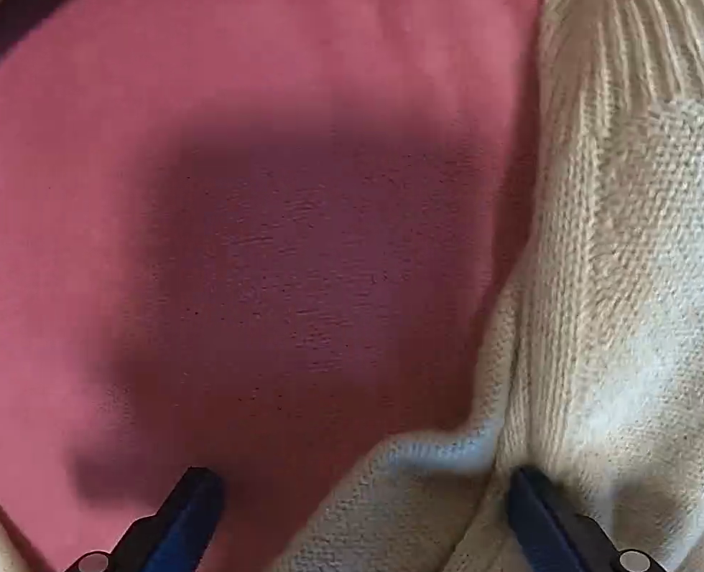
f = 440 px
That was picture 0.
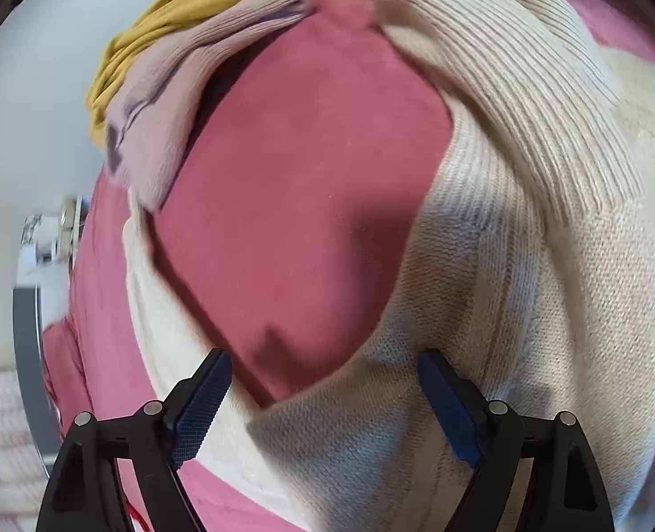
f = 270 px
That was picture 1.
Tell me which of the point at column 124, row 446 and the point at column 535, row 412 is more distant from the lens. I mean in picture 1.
The point at column 535, row 412.

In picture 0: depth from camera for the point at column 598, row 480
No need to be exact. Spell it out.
Three inches.

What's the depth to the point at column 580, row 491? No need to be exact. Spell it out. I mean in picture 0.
Three inches.

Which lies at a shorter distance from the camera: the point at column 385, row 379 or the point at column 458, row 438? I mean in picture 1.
The point at column 458, row 438.

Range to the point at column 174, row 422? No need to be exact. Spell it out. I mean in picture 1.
Two inches.

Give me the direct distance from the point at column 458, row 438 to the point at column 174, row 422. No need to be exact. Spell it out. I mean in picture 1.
Three inches.

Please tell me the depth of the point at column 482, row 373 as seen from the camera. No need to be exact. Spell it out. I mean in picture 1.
Three inches.

